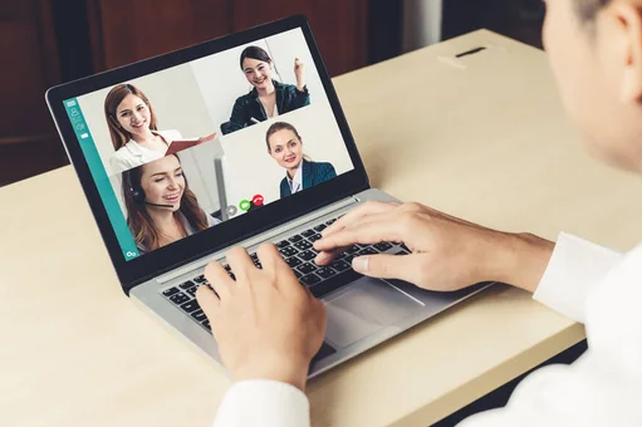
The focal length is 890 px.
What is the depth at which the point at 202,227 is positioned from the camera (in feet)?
3.29

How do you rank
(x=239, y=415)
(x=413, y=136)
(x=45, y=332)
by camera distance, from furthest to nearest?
(x=413, y=136), (x=45, y=332), (x=239, y=415)

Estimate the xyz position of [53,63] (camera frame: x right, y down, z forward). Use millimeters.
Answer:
(-723, -406, 2405)

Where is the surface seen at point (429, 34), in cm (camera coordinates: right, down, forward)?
(35, -58, 289)

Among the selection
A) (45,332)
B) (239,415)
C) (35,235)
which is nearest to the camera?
(239,415)

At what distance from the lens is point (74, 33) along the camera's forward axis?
2432mm

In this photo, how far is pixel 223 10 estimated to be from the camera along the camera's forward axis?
2.47 meters

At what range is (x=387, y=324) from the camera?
882 millimetres

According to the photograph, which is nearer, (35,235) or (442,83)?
(35,235)

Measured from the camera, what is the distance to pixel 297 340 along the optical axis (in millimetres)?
815

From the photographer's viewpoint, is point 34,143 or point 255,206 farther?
point 34,143

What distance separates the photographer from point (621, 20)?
60cm

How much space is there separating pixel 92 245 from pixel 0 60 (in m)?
1.53

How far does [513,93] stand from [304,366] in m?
0.73

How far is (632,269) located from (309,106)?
0.53 meters

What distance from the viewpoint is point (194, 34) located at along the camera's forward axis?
2484mm

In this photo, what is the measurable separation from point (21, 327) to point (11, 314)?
1.1 inches

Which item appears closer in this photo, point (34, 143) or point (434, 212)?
point (434, 212)

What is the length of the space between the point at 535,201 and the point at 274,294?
1.32ft

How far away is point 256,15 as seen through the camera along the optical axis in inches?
98.4

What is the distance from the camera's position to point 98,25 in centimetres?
240

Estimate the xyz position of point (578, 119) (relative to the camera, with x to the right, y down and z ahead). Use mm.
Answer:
(199, -72, 693)

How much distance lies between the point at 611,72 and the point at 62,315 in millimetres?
592
